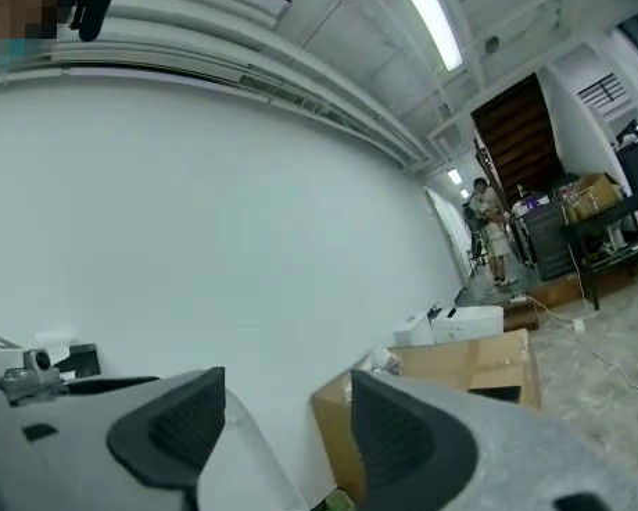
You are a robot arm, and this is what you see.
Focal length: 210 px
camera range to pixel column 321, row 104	1.69 m
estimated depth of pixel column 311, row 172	1.47 m
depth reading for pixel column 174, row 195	0.74 m
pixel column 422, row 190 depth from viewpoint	3.74 m
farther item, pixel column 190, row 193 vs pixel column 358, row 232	Pixel column 358, row 232
